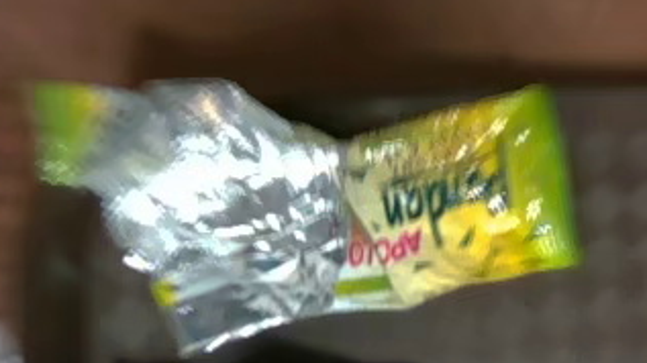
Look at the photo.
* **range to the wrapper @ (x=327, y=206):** 19.6 centimeters
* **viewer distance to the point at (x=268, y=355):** 20.4 centimeters
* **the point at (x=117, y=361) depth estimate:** 20.3 centimeters
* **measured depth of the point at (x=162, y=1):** 22.2 centimeters
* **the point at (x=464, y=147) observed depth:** 20.0 centimeters
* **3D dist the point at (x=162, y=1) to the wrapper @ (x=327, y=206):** 8.6 centimeters
